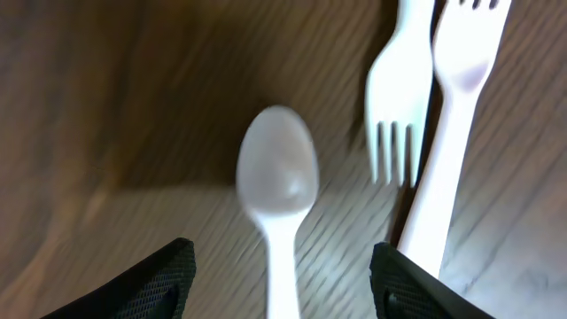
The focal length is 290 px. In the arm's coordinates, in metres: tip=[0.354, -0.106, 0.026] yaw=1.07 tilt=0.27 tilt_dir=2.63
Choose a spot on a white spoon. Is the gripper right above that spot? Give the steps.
White spoon: pixel (277, 173)
Spot straight below the gripper: (280, 224)
Gap right in the picture ≈ -0.001 m
Gap up in the picture ≈ 0.023 m
Picture right, in the arm's axes = (cos(yaw), sin(yaw)) = (cos(1.07), sin(1.07)) = (0.480, 0.877)
Picture up, in the arm's axes = (-sin(yaw), cos(yaw)) = (-0.877, 0.480)
Move = gap right * picture right + gap up * picture up = -0.001 * (0.480, 0.877) + 0.023 * (-0.877, 0.480) = (-0.021, 0.010) m
Target = tip + move = (0.354, -0.106) + (-0.021, 0.010) = (0.333, -0.096) m
Distance to move = sqrt((-0.021)^2 + 0.010^2) = 0.023 m
Lined up (within 0.02 m)? 0.023 >= 0.02, so no
